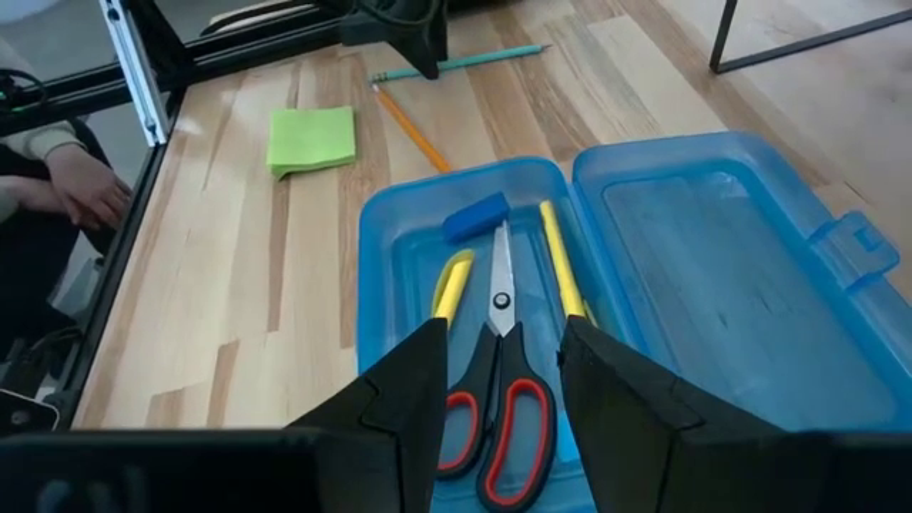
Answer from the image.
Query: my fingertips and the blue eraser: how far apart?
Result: About 226 millimetres.
